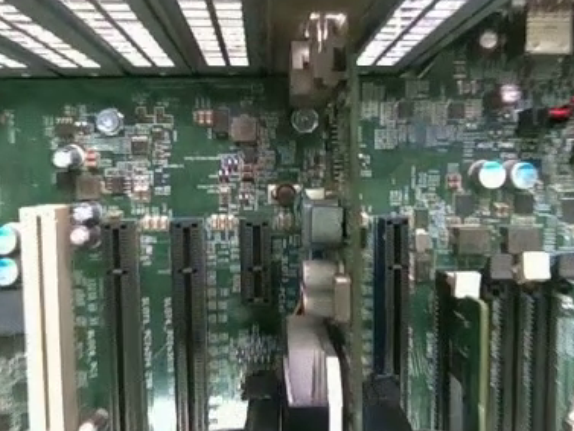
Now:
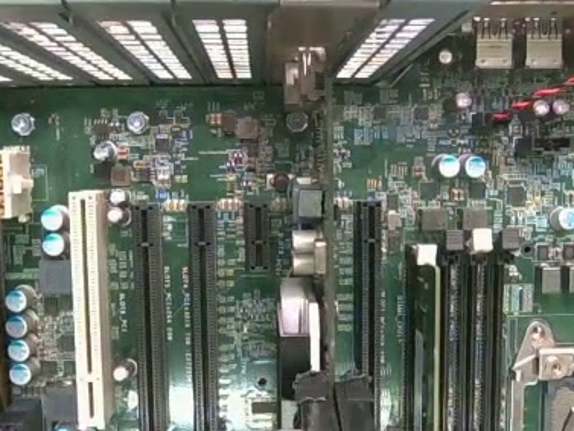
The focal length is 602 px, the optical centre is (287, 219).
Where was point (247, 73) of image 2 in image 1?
[243, 59]
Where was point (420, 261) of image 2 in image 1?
[459, 292]
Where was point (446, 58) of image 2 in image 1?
[490, 42]
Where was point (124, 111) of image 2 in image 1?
[92, 108]
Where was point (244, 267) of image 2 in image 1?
[240, 298]
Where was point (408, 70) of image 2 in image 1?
[439, 59]
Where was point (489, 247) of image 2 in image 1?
[545, 275]
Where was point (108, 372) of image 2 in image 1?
[72, 428]
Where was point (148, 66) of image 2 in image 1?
[118, 49]
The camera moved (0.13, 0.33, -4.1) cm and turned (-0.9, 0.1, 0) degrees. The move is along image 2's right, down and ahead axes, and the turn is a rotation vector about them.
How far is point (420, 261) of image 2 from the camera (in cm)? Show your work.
Match in image 1: (459, 292)
Lens distortion: small
With the camera's turn undone = (459, 292) rotated by (0.9, -0.1, 0) degrees = (458, 282)
Parallax in x = 458 − 420 = 38 px
Pixels from centre = 458 − 287 = 171 px
Depth = (focal length × move right − pixels from centre × move ahead) / parallax = (602 × 0.13 − 171 × (-4.1)) / 38 = (78.26 − (-701.1)) / 38 = 779.36 / 38 = 20.5 cm
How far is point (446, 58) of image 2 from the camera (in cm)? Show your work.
Match in image 1: (490, 42)
Lens distortion: small
With the camera's turn undone = (490, 42) rotated by (0.9, -0.1, 0) degrees = (490, 32)
Parallax in x = 490 − 446 = 44 px
Pixels from centre = 490 − 287 = 203 px
Depth = (focal length × move right − pixels from centre × move ahead) / parallax = (602 × 0.13 − 203 × (-4.1)) / 44 = (78.26 − (-832.3)) / 44 = 910.56 / 44 = 20.7 cm
